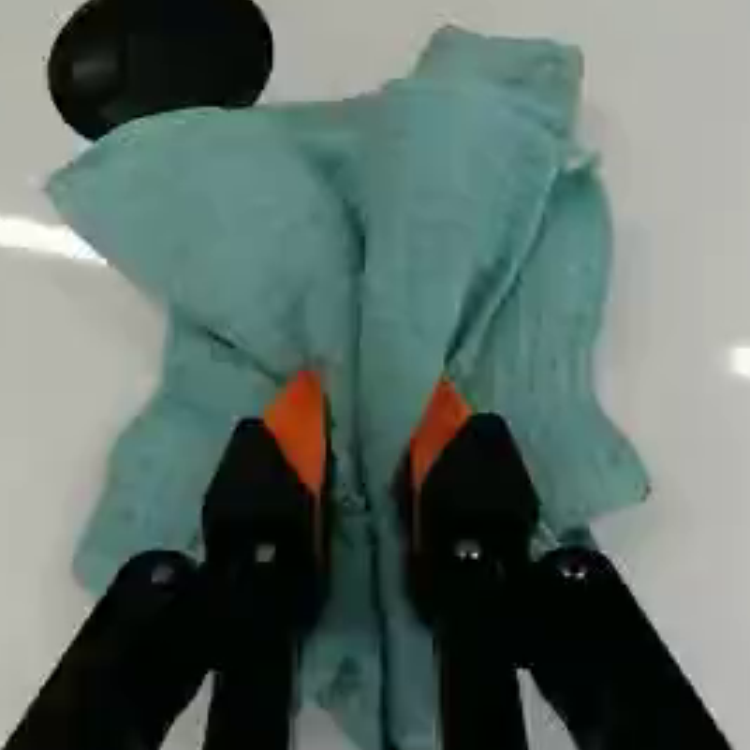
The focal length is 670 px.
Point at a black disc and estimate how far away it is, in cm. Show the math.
Pixel: (161, 51)
Opposite edges: (48, 72), (268, 25)
Size in pixels = sqrt((268 - 48)**2 + (72 - 25)**2) = 225 px
Physical size ~ 8.8 cm
Depth = focal length * physical size / size in pixels = 670 * 8.8 / 225 = 26.2 cm
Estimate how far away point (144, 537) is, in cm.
17.2
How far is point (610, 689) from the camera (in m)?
0.102
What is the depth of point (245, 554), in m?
0.124
